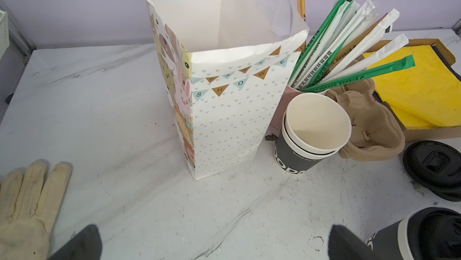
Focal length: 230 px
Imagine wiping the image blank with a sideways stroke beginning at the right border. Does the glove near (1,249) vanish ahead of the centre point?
no
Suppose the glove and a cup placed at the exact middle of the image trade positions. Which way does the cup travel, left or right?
left
